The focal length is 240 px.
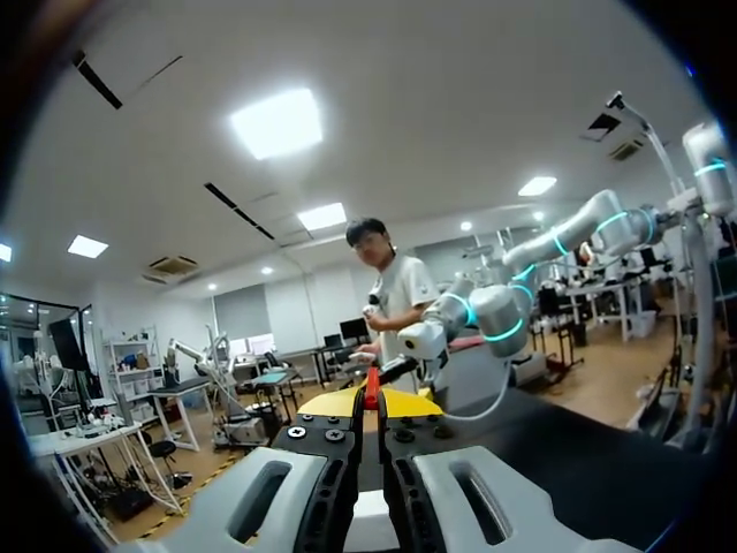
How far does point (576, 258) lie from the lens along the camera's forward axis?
169.36 inches

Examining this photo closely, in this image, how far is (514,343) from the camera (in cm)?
47.4

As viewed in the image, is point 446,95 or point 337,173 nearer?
point 446,95

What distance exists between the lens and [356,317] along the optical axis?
199.64 inches

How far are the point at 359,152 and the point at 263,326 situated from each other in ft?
14.60

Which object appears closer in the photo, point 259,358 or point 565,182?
point 565,182

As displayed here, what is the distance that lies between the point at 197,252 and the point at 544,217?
6.61 metres

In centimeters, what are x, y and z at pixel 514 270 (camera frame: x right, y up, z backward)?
(50.3, 5.3, -77.4)

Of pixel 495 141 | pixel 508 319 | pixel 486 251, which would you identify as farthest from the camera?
pixel 486 251

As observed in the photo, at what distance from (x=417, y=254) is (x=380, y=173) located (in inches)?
100.80

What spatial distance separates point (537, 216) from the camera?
4.32 m

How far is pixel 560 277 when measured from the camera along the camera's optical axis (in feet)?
15.06

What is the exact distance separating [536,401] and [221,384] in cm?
279.3

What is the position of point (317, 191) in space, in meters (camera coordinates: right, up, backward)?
(-0.621, 1.020, -2.491)

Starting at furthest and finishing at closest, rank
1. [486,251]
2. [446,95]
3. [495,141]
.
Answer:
[486,251]
[495,141]
[446,95]

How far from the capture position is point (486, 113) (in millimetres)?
1631

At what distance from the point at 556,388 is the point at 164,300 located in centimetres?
635.5

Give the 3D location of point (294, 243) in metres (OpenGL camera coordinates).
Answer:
(-1.299, 0.671, -3.796)

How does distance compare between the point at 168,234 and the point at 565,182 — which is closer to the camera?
the point at 168,234

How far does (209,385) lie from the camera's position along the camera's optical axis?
226.3 cm

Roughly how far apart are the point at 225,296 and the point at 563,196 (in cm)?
825.4

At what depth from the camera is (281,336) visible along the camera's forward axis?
504.8 cm

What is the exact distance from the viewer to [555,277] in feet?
15.38
